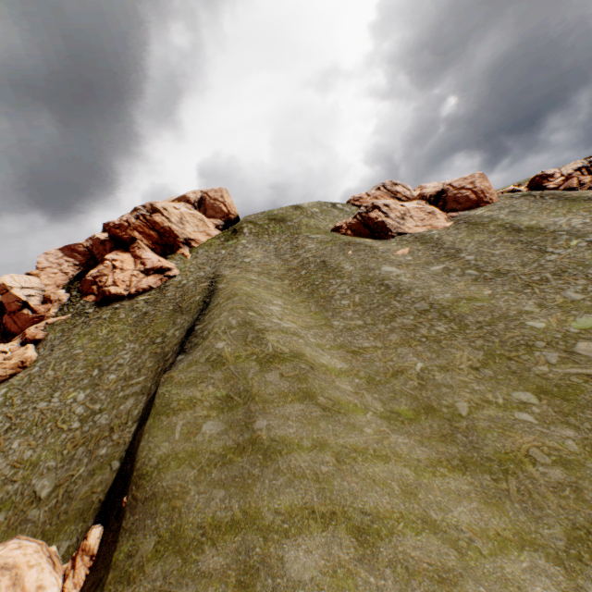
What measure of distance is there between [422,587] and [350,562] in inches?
85.3

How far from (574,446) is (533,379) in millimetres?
4254

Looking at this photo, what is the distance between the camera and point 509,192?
1913 inches

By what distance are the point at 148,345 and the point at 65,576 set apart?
22235 mm

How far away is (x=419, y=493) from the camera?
12078 millimetres

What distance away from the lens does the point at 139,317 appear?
39.9 m

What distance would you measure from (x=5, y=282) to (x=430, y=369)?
60.3m

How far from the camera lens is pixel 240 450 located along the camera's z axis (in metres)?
14.1

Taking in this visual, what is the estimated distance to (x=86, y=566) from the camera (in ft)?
42.0

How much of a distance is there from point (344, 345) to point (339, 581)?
1505 centimetres

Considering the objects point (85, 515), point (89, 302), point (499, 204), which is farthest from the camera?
point (89, 302)

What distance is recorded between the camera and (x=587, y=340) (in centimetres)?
1836

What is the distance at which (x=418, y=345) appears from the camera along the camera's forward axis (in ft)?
72.2

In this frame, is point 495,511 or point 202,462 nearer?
point 495,511

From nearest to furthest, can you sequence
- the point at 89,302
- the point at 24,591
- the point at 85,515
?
the point at 24,591 → the point at 85,515 → the point at 89,302

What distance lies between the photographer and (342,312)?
28078 millimetres

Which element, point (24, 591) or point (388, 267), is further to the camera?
point (388, 267)

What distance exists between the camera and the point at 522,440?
14.2 m

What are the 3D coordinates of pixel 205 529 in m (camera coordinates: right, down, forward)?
(-3.39, 8.78, 11.12)

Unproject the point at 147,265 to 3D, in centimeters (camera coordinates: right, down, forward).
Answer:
(-2415, -504, 4816)

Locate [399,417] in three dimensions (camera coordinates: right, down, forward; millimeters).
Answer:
(5749, 6780, 16500)

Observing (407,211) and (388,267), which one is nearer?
(388,267)

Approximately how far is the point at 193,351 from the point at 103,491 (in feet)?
31.9
